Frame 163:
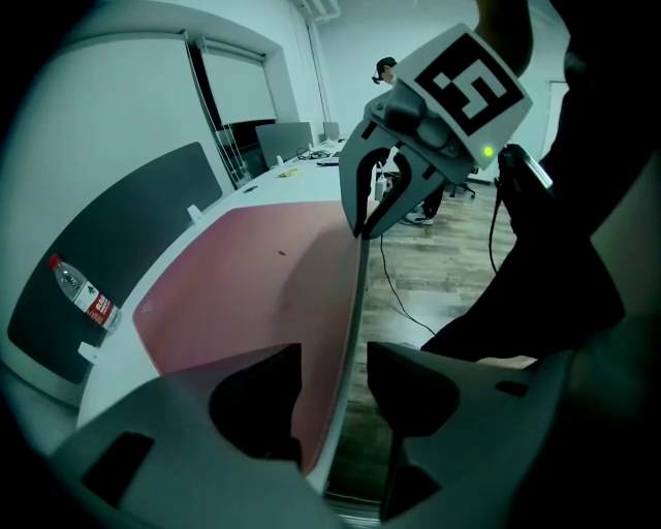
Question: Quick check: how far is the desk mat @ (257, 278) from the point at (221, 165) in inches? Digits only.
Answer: 34.9

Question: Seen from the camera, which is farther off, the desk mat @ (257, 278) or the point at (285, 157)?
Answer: point at (285, 157)

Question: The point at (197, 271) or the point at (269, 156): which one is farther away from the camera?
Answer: point at (269, 156)

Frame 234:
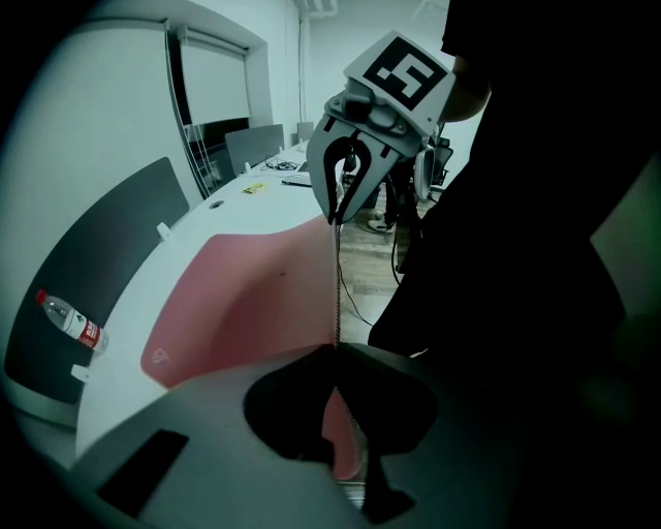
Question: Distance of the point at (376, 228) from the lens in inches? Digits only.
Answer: 65.0

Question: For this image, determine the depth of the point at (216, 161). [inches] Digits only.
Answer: 33.3

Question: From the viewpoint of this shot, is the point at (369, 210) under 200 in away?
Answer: yes

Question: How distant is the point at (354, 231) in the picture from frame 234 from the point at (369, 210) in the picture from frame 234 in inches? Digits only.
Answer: 21.1

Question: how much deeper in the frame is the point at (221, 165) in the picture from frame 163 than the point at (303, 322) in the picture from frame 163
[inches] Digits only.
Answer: 20.1

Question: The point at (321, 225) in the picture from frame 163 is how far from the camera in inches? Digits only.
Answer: 10.1

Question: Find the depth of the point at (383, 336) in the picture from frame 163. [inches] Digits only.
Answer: 33.3

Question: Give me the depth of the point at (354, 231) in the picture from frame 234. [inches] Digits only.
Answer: 65.5

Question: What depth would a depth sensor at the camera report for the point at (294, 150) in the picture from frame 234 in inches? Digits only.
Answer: 47.6

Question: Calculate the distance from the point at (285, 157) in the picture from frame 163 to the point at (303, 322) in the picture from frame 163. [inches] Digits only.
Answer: 43.6

